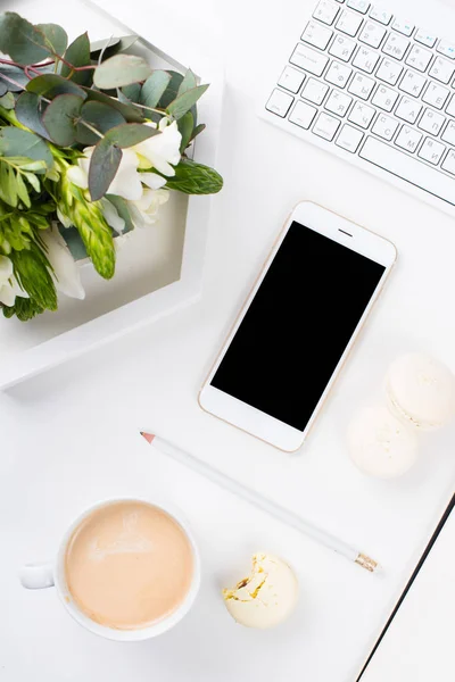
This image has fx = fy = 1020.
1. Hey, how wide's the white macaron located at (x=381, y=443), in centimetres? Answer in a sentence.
The white macaron located at (x=381, y=443) has a width of 5.0 cm.
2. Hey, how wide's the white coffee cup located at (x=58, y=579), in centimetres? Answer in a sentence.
The white coffee cup located at (x=58, y=579) has a width of 8.7 cm.
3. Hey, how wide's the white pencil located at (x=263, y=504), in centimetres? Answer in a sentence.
The white pencil located at (x=263, y=504) has a width of 0.8 cm.
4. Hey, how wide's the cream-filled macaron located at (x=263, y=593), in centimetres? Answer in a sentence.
The cream-filled macaron located at (x=263, y=593) has a width of 4.9 cm.
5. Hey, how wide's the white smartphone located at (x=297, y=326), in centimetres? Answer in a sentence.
The white smartphone located at (x=297, y=326) has a width of 7.7 cm.
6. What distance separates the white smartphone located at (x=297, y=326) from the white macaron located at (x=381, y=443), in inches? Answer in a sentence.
As the crow flies, the white smartphone located at (x=297, y=326) to the white macaron located at (x=381, y=443) is 3.8 in.
